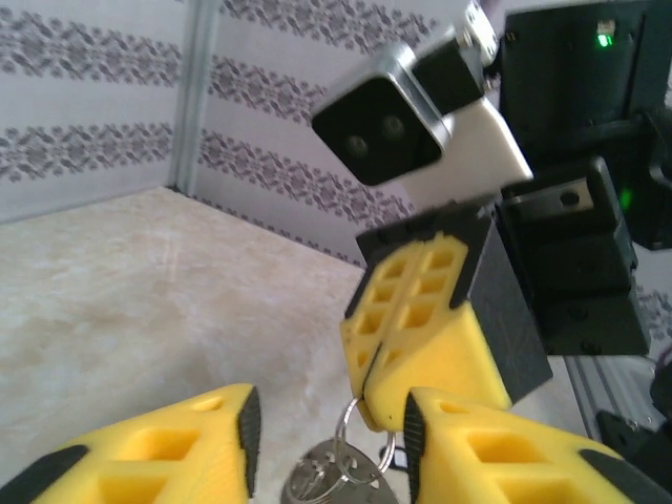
[request] With depth held fixed, what translation aligns the gripper with the green light located at <605, 41>? No need to be exact. Spell it out.
[reply] One hundred fourteen millimetres to the right and seventy-seven millimetres up
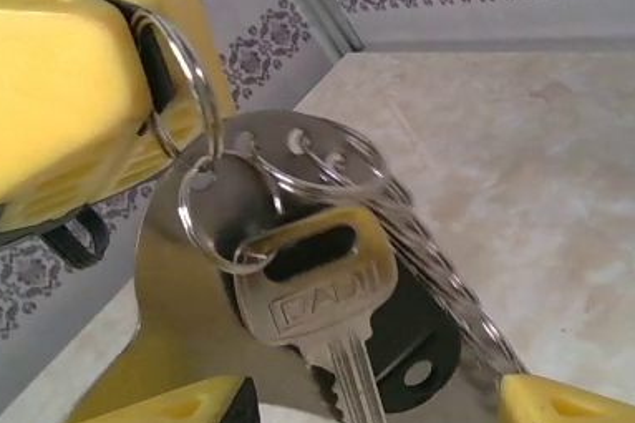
[request] With depth held fixed, what translation aligns the gripper with the key located at <330, 274>? No need to be exact. Spell it out.
[reply] Seven millimetres to the left and fourteen millimetres up
